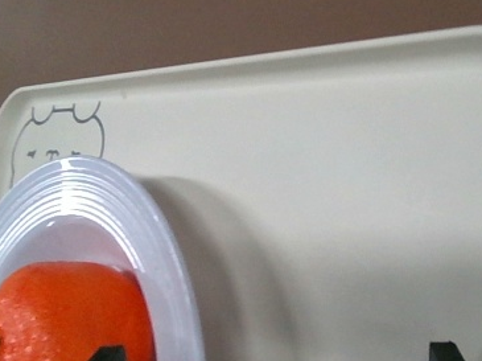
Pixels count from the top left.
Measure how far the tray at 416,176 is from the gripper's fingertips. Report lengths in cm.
My estimate: 7.4 cm.
